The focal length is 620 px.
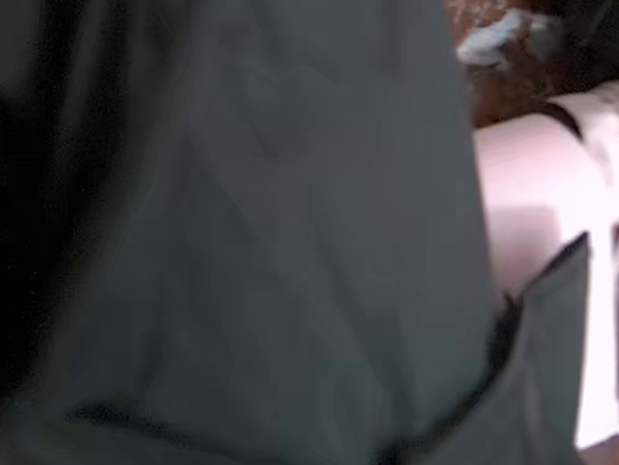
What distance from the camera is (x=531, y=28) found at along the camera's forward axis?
121 millimetres

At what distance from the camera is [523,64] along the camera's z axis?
12.1cm

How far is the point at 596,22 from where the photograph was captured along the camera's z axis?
9.9 centimetres

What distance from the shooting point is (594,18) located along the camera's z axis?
0.099 m
